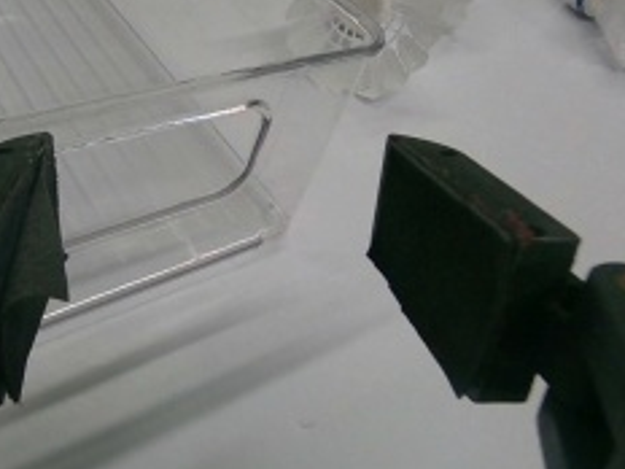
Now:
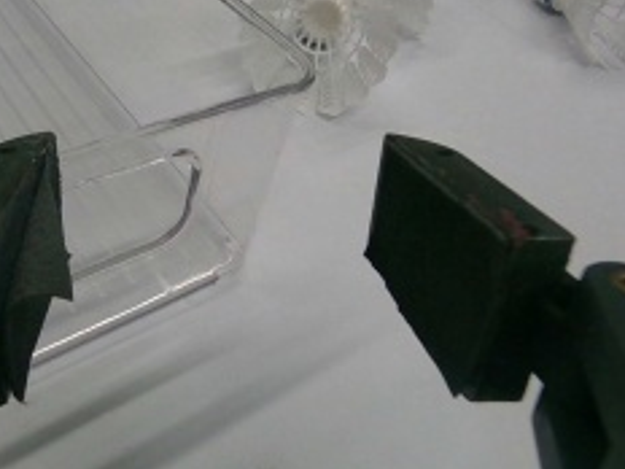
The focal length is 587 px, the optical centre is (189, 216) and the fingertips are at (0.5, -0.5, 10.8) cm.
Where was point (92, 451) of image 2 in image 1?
[139, 398]
